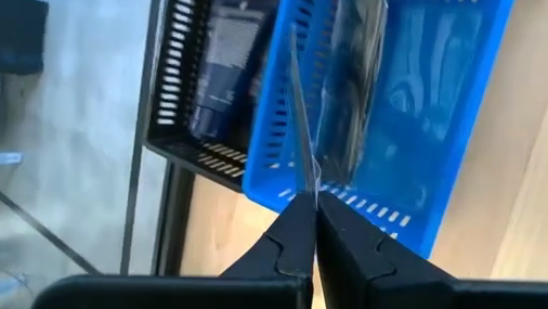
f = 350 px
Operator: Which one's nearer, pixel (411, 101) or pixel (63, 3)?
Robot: pixel (411, 101)
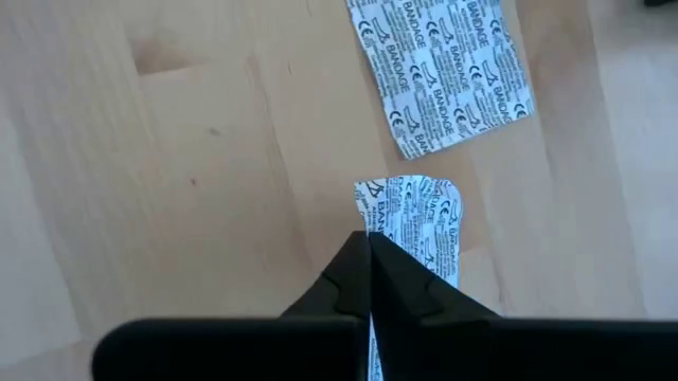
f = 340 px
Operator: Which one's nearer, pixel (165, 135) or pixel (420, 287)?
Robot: pixel (420, 287)
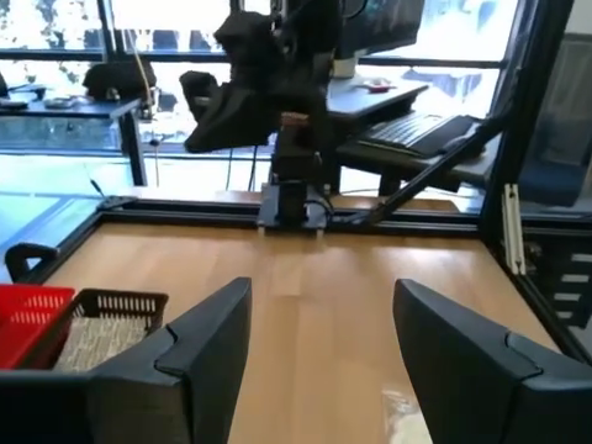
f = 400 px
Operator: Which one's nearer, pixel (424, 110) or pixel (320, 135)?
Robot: pixel (320, 135)
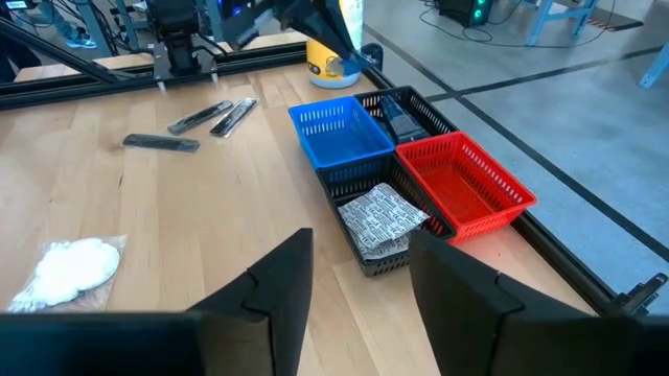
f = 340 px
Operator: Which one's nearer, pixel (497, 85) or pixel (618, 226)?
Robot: pixel (618, 226)
